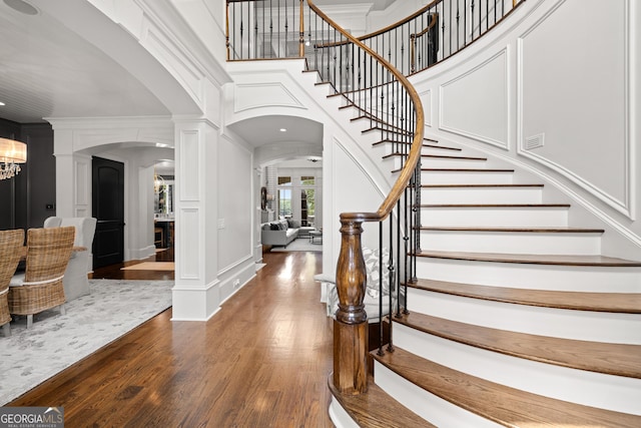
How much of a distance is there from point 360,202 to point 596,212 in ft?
7.27

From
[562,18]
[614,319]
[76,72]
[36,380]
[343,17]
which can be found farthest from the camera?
[343,17]

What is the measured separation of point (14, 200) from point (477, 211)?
7.60 metres

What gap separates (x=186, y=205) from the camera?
3.32 meters

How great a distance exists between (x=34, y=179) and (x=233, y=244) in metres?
4.60

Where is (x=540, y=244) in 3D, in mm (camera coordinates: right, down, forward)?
(1563, 214, 2072)

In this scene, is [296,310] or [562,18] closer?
[562,18]

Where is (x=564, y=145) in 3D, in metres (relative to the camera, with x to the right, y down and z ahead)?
(2.07, -0.58, 2.47)

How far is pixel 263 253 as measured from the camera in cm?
801

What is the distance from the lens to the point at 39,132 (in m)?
5.64

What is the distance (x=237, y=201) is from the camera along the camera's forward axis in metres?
4.55

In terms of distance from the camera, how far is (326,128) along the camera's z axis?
378 centimetres

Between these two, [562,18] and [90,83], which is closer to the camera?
[562,18]

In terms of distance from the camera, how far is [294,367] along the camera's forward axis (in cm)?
223

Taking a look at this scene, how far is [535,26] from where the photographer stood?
2.76 metres

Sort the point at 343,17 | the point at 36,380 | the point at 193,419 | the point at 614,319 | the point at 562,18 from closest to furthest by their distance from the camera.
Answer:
the point at 614,319
the point at 193,419
the point at 36,380
the point at 562,18
the point at 343,17

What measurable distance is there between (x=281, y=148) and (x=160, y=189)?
26.1 ft

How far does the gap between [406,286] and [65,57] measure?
4.00m

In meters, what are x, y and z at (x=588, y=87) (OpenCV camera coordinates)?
(2.04, -0.96, 2.21)

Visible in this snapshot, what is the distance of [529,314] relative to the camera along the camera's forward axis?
1533mm

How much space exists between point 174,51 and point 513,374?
3.34m

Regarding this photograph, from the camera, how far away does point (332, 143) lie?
12.4 ft

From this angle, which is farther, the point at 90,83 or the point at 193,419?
the point at 90,83
